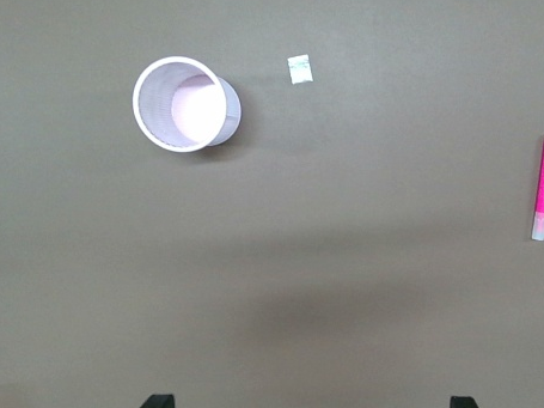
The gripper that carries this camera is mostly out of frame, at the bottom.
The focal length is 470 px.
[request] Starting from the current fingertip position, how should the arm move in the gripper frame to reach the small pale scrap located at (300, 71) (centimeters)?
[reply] 3.9 cm left, 21.2 cm up, 38.3 cm forward
